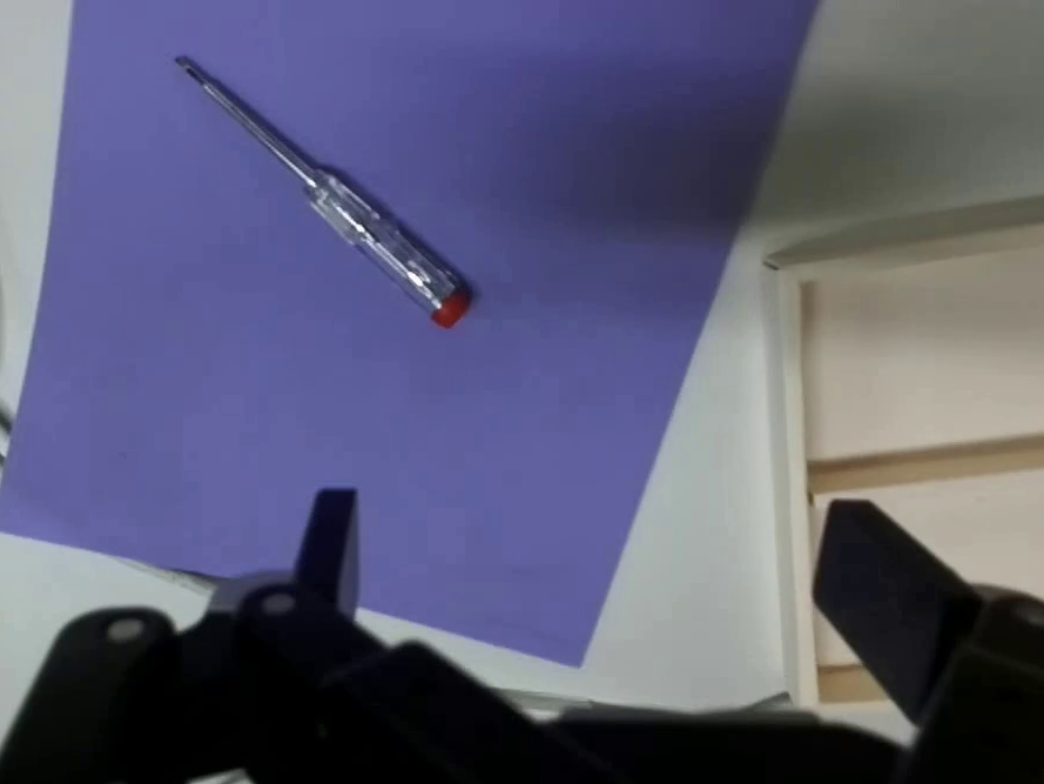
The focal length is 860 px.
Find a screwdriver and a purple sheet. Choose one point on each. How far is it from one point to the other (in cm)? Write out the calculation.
Screwdriver: at (430, 283), depth: about 32.6 cm
Purple sheet: at (550, 127), depth: about 31.5 cm
Difference in the image plane: about 7.1 cm
Depth difference = 32.6 - 31.5 = 1.1 cm
Distance = sqrt(difference in the image plane^2 + depth difference^2) = sqrt(7.1^2 + 1.1^2) = 7.2 cm
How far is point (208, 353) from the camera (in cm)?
35.1
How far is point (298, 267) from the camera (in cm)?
33.8
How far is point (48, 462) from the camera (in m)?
0.360
